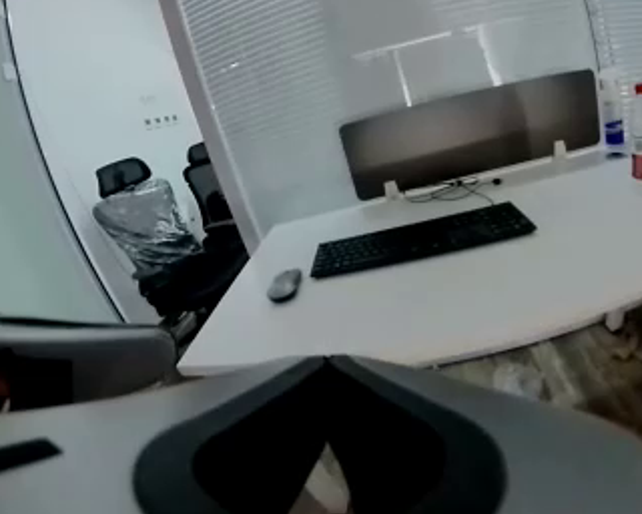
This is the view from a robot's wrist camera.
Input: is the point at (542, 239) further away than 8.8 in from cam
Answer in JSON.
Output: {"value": true}
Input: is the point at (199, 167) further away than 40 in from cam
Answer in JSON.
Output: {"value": true}
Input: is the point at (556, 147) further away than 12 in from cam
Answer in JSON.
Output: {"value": true}
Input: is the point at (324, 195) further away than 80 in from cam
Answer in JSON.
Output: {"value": false}
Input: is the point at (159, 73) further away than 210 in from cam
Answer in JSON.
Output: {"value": false}
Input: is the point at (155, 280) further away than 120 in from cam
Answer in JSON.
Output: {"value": false}
